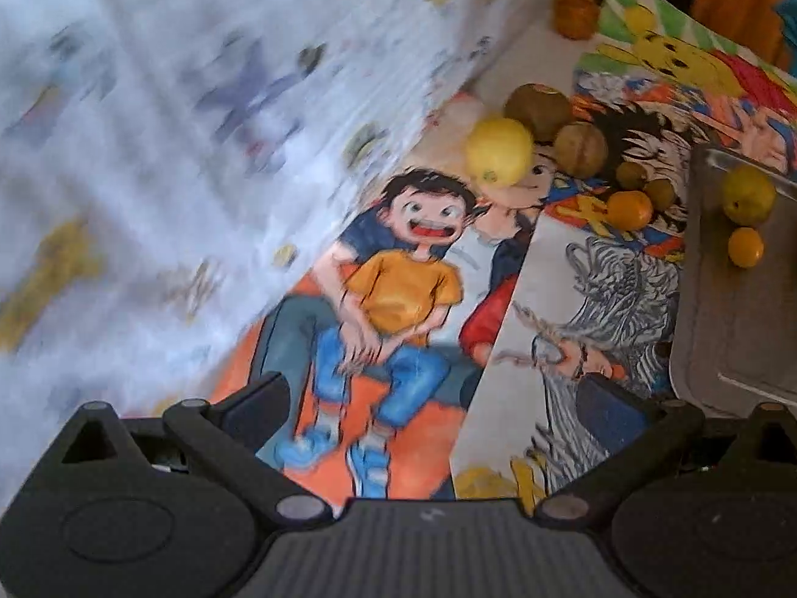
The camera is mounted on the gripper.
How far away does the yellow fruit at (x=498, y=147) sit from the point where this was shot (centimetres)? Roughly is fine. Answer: 33 cm
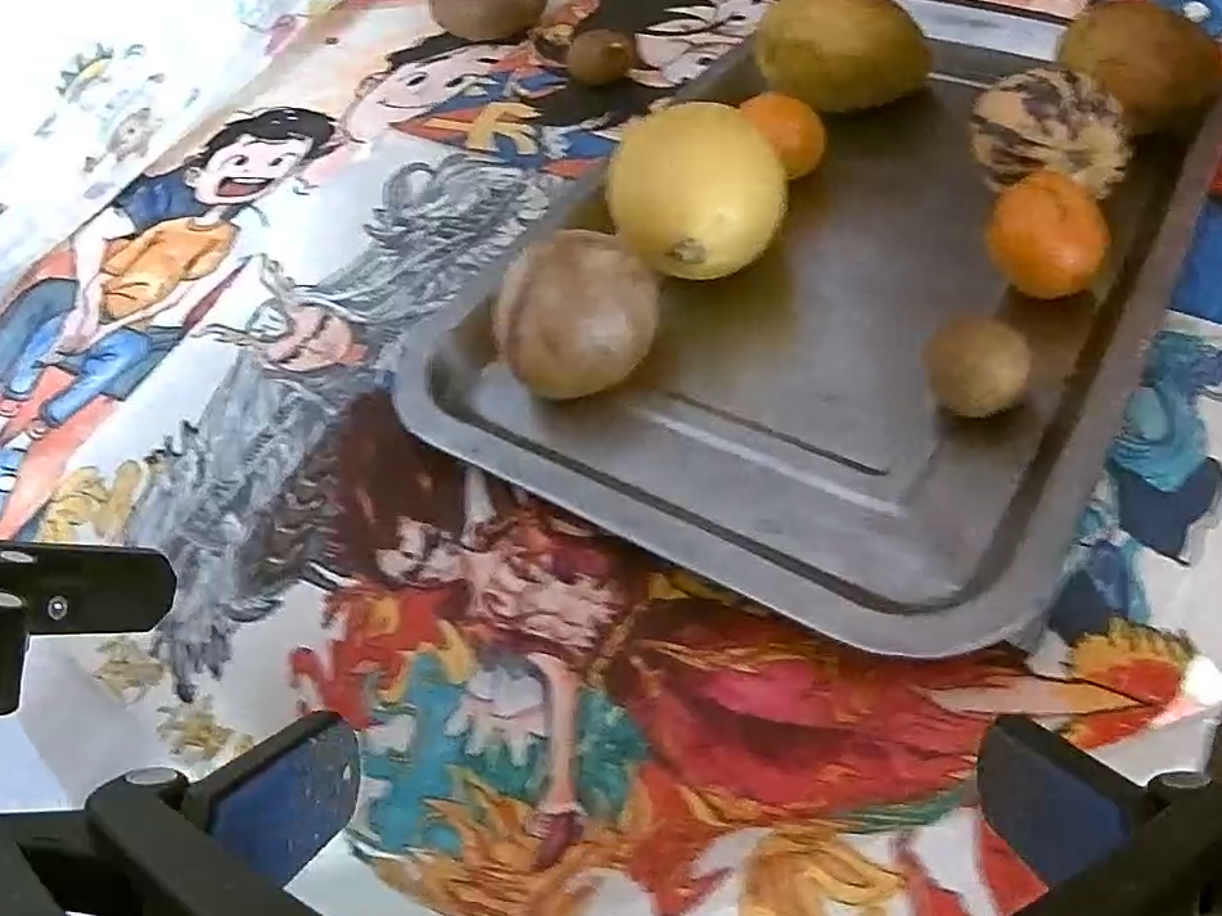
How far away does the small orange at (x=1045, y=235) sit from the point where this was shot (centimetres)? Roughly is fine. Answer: 25 cm
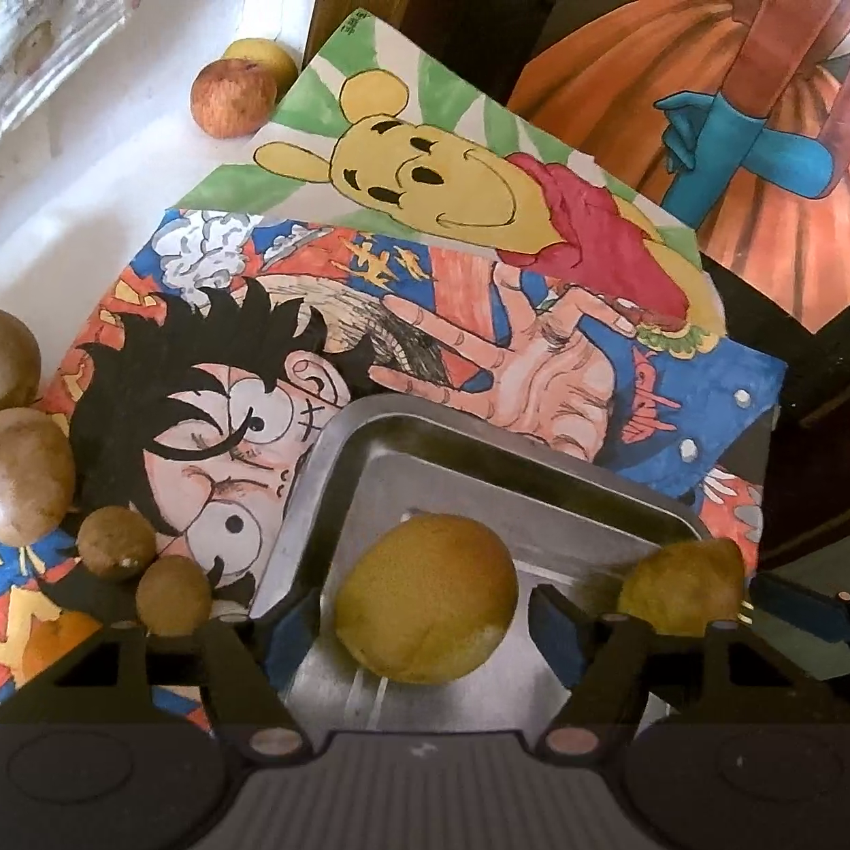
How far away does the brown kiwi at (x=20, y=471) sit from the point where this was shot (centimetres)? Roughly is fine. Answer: 13 cm
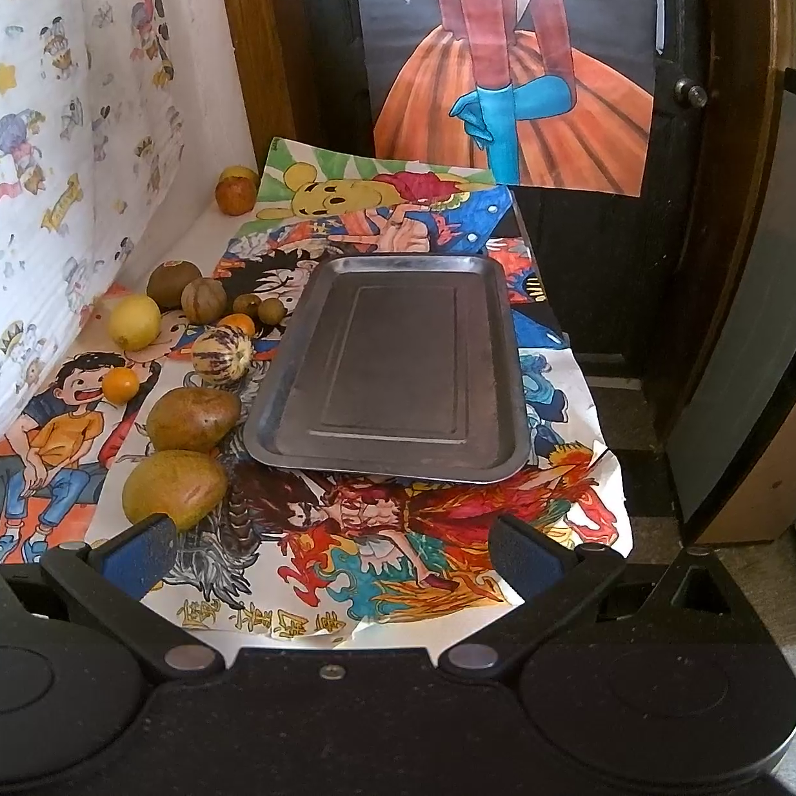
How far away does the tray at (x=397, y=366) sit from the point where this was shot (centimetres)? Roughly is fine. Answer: 40 cm
